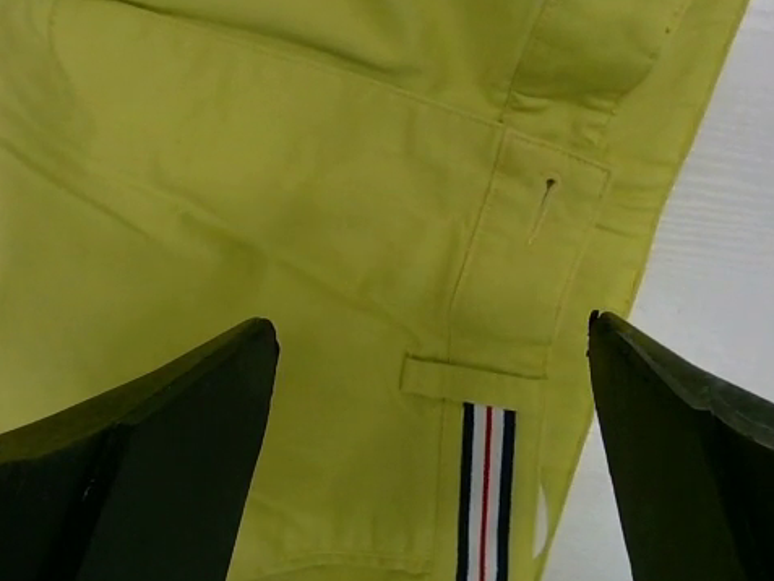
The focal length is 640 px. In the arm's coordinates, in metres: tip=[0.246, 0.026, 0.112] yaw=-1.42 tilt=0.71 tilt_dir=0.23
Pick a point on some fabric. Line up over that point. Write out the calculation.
Fabric: at (374, 103)
Going straight down, the gripper lands at: (454, 268)
Offset right in the picture ≈ -0.026 m
Offset up in the picture ≈ 0.056 m
Picture right, in the arm's axes = (cos(yaw), sin(yaw)) = (cos(-1.42), sin(-1.42)) = (0.150, -0.989)
Picture up, in the arm's axes = (-sin(yaw), cos(yaw)) = (0.989, 0.150)
Move = offset right × picture right + offset up × picture up = -0.026 × (0.150, -0.989) + 0.056 × (0.989, 0.150) = (0.051, 0.034) m
Goal = tip + move = (0.246, 0.026) + (0.051, 0.034) = (0.297, 0.060) m
Distance to move = √(0.051² + 0.034²) = 0.061 m
Already lined up (within 0.02 m)? 0.061 ≥ 0.02, so no
